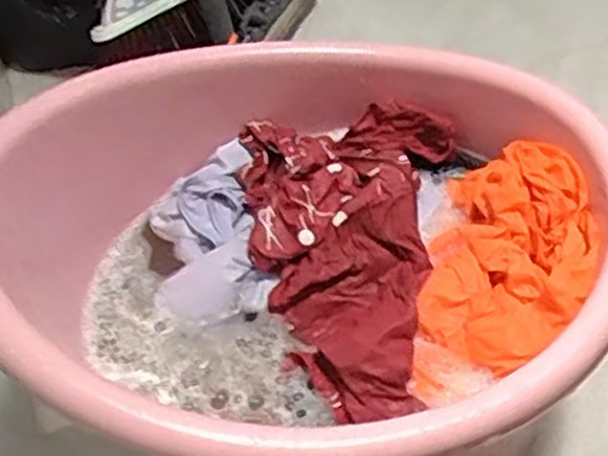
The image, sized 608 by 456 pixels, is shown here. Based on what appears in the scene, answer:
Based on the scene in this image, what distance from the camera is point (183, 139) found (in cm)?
75.8

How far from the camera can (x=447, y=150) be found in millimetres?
780

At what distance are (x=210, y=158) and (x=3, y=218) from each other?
0.706 feet

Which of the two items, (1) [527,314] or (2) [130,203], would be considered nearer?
(1) [527,314]

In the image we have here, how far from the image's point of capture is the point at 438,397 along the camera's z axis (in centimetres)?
62.1

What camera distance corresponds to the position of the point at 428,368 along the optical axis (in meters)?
0.648

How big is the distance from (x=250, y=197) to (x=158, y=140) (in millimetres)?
100

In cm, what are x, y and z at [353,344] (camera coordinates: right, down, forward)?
(3.9, 9.3, 62.7)

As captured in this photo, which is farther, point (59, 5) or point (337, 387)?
point (59, 5)

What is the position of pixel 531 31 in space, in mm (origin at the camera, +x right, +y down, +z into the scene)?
(357, -309, 1218)

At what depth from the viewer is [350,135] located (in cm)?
79.8

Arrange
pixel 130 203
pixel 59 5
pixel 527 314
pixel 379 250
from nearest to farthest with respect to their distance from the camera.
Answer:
pixel 527 314 → pixel 379 250 → pixel 130 203 → pixel 59 5

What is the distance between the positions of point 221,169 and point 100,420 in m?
0.324

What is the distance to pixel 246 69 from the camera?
0.742 m

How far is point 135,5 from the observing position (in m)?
1.139

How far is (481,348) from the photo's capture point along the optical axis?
2.099 ft

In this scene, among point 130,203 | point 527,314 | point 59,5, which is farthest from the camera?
point 59,5

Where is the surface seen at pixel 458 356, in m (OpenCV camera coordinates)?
(0.128, 0.106, 0.647)

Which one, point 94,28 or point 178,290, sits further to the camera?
point 94,28

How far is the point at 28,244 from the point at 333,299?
0.864 ft

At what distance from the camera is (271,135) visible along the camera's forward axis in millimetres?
783

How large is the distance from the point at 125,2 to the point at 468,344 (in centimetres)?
74.3

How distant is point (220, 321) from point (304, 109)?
0.766ft
